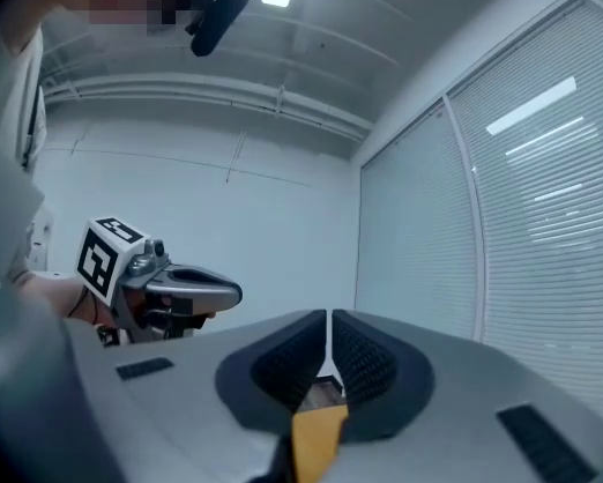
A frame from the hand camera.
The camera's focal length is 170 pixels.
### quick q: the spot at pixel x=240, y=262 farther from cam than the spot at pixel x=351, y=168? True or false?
false

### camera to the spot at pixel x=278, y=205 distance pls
1.69 m

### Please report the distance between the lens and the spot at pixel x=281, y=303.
1.56 m

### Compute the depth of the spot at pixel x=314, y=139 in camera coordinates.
1.88 m

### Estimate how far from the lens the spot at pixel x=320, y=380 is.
1.49 m

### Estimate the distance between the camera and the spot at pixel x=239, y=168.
1.65 m

